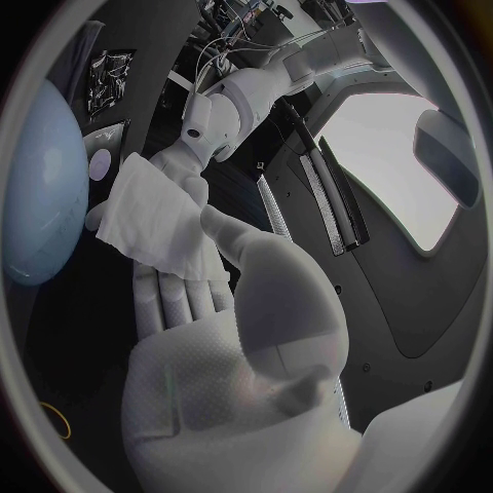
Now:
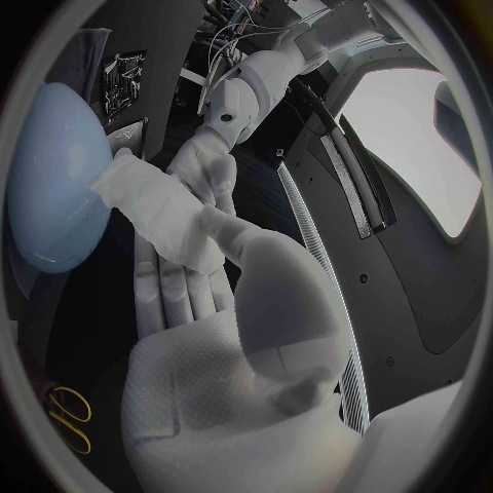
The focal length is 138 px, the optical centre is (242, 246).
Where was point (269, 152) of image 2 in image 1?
[250, 164]
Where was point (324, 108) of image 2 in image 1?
[305, 128]
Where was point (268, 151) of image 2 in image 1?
[249, 163]
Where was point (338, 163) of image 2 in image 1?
[315, 183]
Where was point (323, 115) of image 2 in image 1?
[303, 135]
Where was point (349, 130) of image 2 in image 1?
[328, 152]
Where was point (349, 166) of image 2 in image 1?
[326, 187]
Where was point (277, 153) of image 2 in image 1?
[258, 166]
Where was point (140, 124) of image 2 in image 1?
[121, 126]
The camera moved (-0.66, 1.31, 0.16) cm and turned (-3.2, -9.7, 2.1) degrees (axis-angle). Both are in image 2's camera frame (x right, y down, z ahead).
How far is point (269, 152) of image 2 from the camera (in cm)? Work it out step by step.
In image 1: (250, 164)
Lens distortion: too large to triangulate
Depth by eye: about 255.5 cm
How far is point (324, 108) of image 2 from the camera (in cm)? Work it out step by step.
In image 1: (305, 128)
Lens distortion: too large to triangulate
Depth by eye: about 41.0 cm
